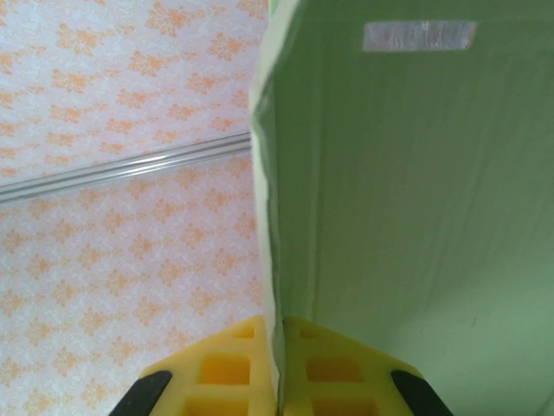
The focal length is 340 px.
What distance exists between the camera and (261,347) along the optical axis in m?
0.07

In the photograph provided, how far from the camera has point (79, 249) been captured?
2.528 ft

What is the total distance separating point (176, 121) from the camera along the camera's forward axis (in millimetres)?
678

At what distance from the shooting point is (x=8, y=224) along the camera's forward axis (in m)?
0.80

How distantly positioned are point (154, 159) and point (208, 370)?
0.78 metres

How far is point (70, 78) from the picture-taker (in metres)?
0.51

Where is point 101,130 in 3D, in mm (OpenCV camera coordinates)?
(-350, -146, 657)

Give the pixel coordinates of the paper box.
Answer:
[389, 174]

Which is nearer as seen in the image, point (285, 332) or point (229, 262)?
point (285, 332)

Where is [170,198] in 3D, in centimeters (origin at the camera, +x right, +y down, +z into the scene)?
(-25.3, -1.6, 78.1)

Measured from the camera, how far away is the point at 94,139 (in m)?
0.69

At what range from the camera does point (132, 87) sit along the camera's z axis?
0.56 metres

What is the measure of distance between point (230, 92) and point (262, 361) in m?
0.61

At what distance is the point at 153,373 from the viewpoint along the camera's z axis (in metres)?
0.06

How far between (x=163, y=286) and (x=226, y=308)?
149mm

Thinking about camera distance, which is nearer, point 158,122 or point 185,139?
point 158,122

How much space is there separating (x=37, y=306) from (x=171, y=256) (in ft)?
1.05

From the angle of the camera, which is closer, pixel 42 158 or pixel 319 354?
pixel 319 354
